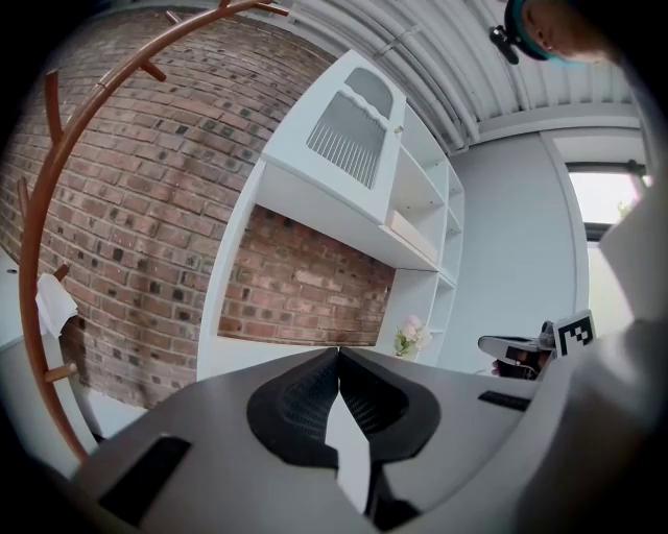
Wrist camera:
For the point at x=304, y=146 and the point at x=408, y=199, which is farther from the camera?
=> The point at x=408, y=199
For the point at x=334, y=302 and the point at x=337, y=138, which is farther from the camera?
=> The point at x=334, y=302
For the point at x=264, y=136 and the point at x=443, y=171, which is farther from the camera?
=> The point at x=443, y=171
Distance from the point at x=408, y=199 to the point at x=337, y=138? No need to be exact. Don't use digits.
=> Fifty-three centimetres
What's the distance between the point at x=334, y=302 and the point at x=264, y=136? No need to be exact. Don't use digits.
=> Seventy-six centimetres
